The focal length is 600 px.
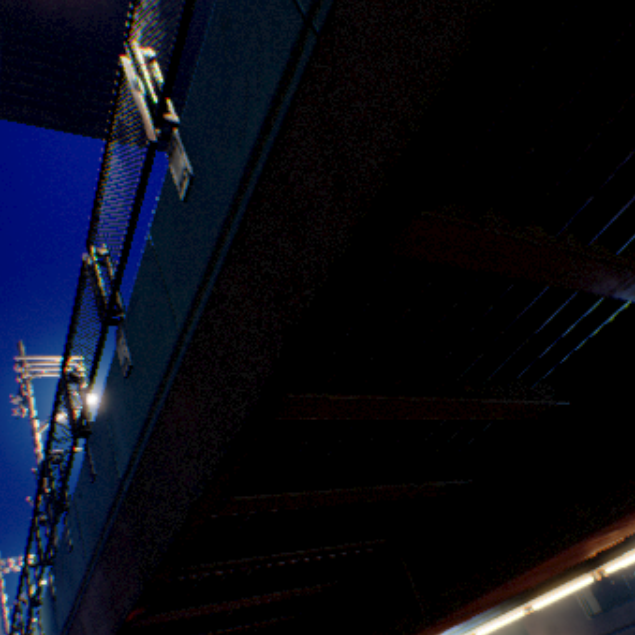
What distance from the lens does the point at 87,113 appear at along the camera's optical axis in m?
19.6

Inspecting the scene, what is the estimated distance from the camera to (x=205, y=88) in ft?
16.5

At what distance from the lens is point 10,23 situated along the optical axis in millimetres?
15644

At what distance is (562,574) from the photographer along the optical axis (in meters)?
11.7

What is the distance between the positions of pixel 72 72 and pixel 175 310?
1539cm

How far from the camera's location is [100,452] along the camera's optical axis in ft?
26.9

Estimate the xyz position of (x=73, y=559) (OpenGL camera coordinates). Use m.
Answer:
(-4.02, -4.10, -10.00)

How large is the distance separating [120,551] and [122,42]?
43.5ft

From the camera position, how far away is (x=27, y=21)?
1571 centimetres

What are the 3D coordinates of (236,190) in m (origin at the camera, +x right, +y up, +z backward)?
(-0.53, 0.84, -4.53)

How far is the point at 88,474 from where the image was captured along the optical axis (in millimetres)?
8832

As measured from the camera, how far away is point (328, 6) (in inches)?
141

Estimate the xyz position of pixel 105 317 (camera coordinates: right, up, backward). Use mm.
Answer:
(-2297, -85, -7085)

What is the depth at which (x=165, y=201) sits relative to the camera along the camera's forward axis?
5821 mm
